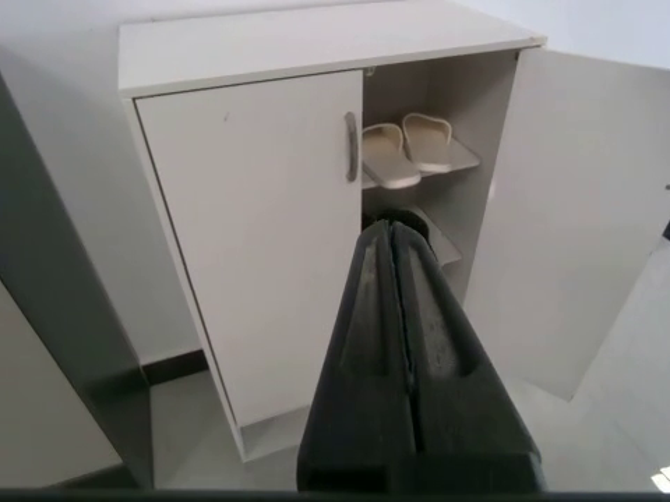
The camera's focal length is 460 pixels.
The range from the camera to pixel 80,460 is 79.5 centimeters.
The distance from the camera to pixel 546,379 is 88.6 centimeters.
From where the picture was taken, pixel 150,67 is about 54.3 centimeters away.
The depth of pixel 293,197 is 61.8 centimeters.
